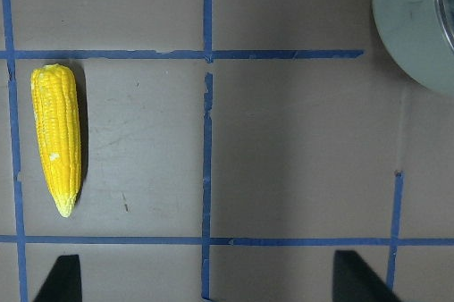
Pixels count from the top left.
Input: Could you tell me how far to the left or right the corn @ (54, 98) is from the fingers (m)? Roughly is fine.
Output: 0.14 m left
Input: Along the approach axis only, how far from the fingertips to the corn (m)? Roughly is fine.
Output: approx. 0.31 m
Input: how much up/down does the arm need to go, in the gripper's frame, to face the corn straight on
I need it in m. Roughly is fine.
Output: 0.04 m up
